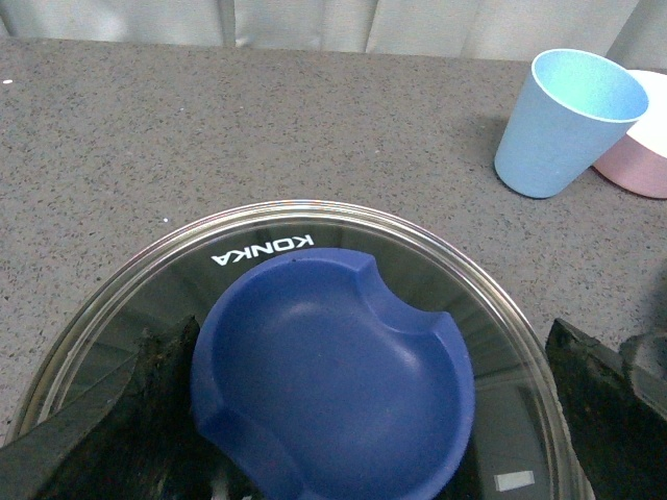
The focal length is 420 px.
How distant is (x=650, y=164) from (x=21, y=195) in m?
0.438

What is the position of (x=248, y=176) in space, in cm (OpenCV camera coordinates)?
(-6.0, -5.7, 29.4)

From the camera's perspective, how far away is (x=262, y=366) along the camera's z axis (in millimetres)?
90

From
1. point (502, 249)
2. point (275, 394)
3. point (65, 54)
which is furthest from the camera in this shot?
point (65, 54)

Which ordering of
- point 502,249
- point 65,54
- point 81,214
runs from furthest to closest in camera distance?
point 65,54 > point 502,249 > point 81,214

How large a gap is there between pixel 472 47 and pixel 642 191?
212mm

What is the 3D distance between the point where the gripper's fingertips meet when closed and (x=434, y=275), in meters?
0.061

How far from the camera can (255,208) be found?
0.519 feet

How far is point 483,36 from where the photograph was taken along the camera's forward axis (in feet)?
1.346

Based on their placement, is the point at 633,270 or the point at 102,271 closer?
the point at 102,271

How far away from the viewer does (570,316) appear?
26.2cm

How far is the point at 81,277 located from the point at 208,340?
0.191 meters

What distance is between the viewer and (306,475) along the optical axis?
7.8 cm

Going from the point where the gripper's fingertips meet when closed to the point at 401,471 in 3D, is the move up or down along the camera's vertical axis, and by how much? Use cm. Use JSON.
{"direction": "down", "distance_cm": 2.2}

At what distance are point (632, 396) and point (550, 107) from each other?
231 mm

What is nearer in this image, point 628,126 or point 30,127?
point 628,126

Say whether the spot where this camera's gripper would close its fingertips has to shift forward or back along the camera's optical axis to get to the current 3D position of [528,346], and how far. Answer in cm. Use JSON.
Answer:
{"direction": "forward", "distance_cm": 3.7}

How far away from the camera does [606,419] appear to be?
0.261ft

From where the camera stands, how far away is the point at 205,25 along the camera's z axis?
0.365 m

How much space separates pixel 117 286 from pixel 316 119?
0.791 ft

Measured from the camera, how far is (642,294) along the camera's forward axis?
10.97 inches

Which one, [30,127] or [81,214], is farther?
[30,127]

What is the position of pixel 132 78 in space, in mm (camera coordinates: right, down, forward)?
(-166, -148, 342)

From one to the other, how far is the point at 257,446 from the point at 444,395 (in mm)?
39

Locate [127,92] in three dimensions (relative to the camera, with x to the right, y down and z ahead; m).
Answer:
(-0.165, -0.133, 0.332)

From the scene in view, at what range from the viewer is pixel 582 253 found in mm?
293

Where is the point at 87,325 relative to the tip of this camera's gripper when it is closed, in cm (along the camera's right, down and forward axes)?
(-8.9, 0.3, 3.0)
